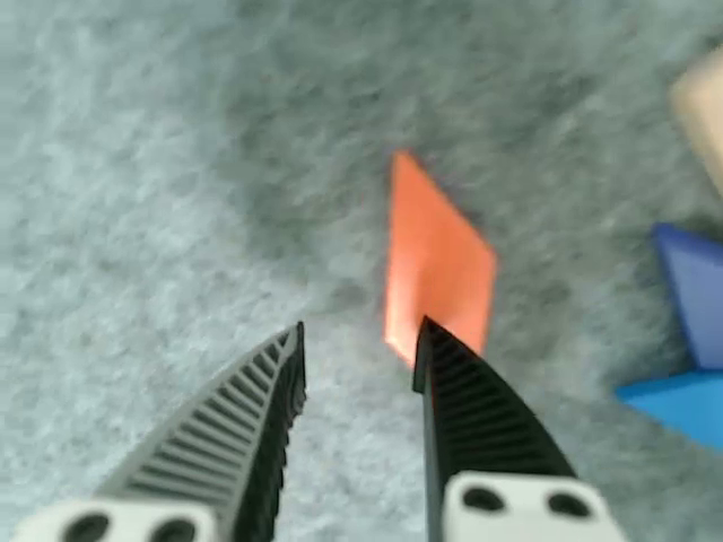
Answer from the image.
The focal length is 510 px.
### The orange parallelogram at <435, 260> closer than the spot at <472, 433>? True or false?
false

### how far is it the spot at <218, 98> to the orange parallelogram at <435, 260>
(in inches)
About 2.4 in, straight-line.

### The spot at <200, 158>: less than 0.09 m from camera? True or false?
false

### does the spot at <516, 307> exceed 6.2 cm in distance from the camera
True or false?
true

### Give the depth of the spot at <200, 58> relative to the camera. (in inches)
Roughly 4.3 in from the viewpoint.

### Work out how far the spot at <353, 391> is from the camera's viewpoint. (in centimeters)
13.6 cm from the camera.

